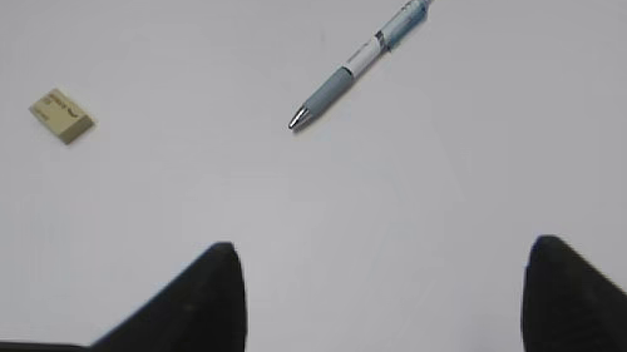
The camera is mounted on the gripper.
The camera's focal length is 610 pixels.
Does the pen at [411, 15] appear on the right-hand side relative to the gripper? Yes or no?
yes

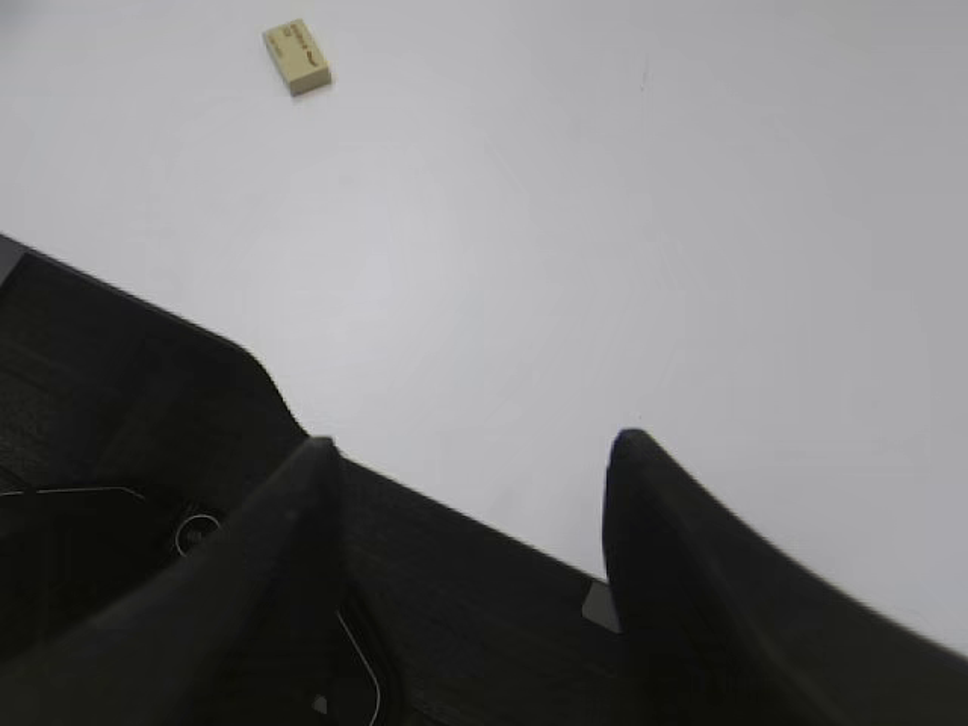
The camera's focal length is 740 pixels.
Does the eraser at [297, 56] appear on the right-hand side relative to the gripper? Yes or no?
no

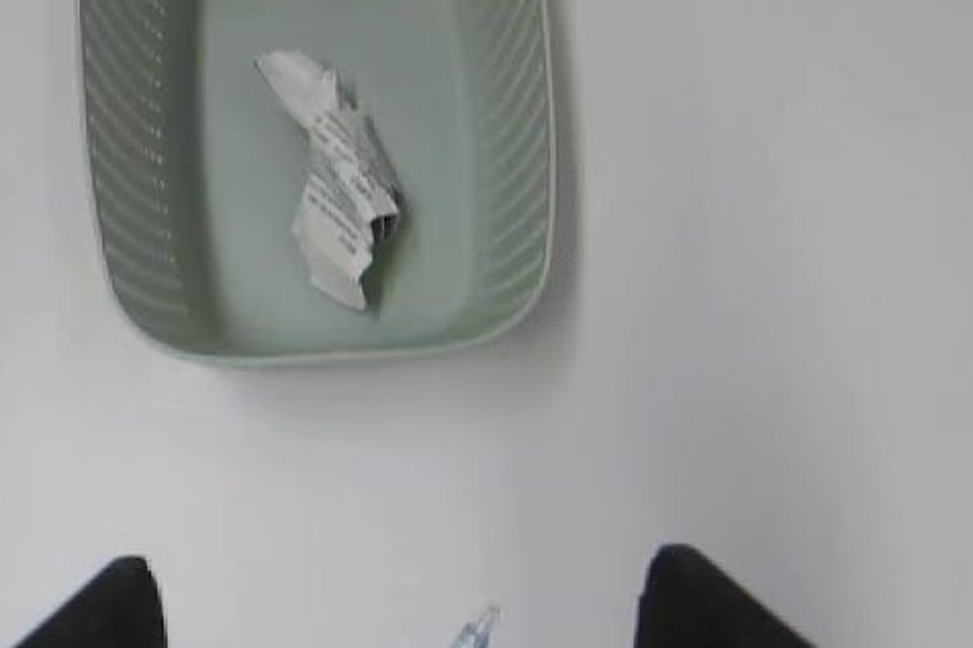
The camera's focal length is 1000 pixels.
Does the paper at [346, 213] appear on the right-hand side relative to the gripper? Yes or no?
no

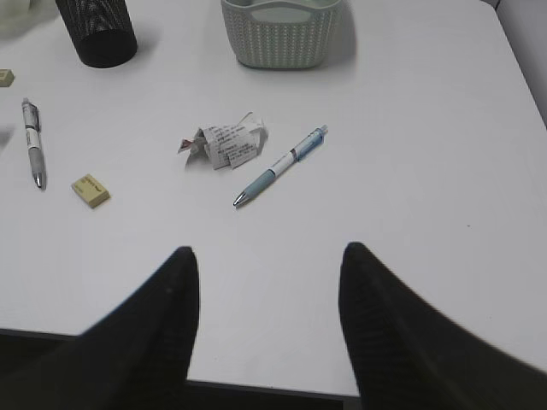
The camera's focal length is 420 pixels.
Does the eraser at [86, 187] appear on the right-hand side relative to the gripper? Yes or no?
no

